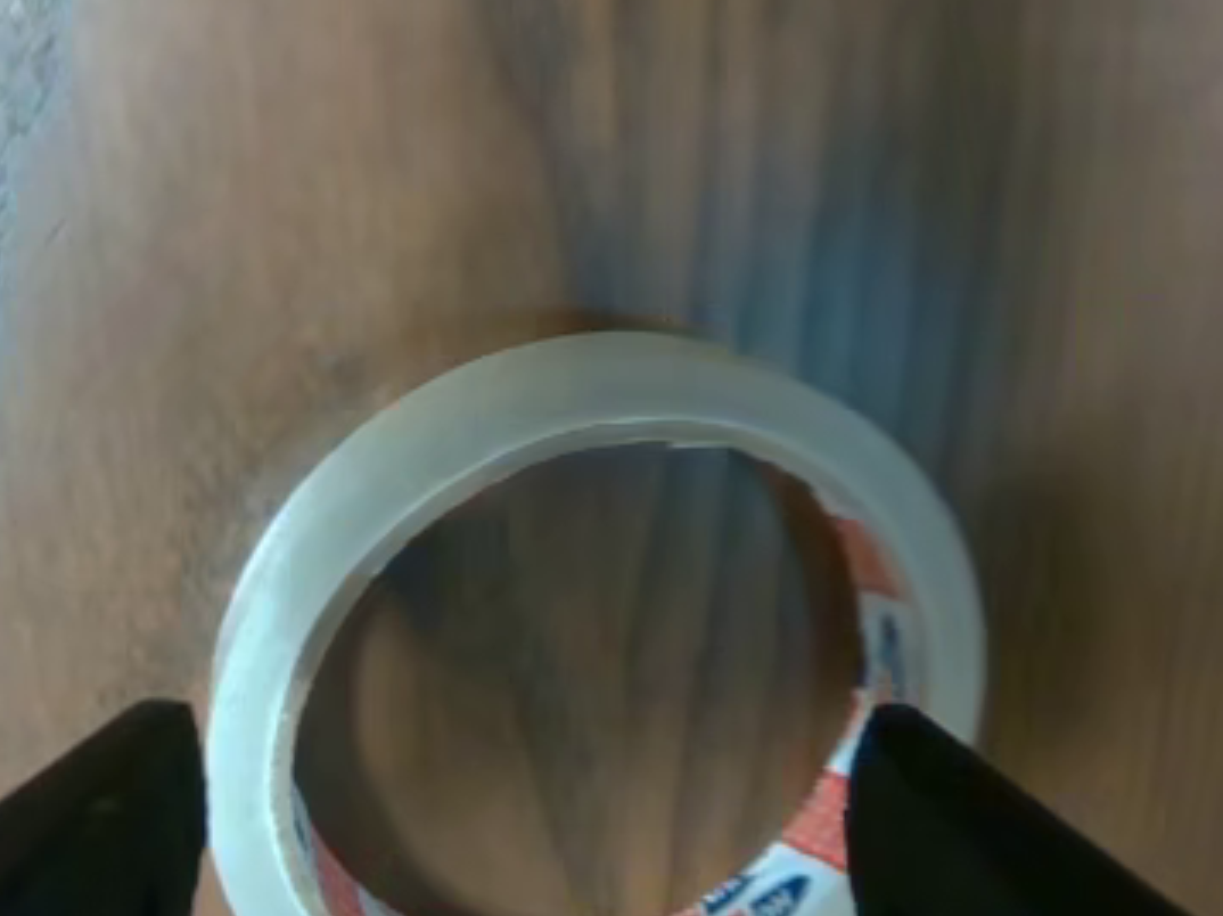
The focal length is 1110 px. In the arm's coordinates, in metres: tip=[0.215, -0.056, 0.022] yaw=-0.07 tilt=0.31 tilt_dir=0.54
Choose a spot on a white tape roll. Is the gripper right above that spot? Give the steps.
White tape roll: pixel (582, 391)
Going straight down, the gripper lands at: (430, 573)
Offset right in the image ≈ 0.014 m
Offset up in the image ≈ 0.025 m
Image right, in the arm's axes = (cos(yaw), sin(yaw)) = (cos(-0.07), sin(-0.07)) = (0.998, -0.070)
Image up, in the arm's axes = (-sin(yaw), cos(yaw)) = (0.070, 0.998)
Move = offset right × image right + offset up × image up = 0.014 × (0.998, -0.070) + 0.025 × (0.070, 0.998) = (0.016, 0.024) m
Target = tip + move = (0.215, -0.056) + (0.016, 0.024) = (0.231, -0.032) m
Distance to move = √(0.016² + 0.024²) = 0.029 m
Lined up (within 0.02 m)? 0.029 ≥ 0.02, so no
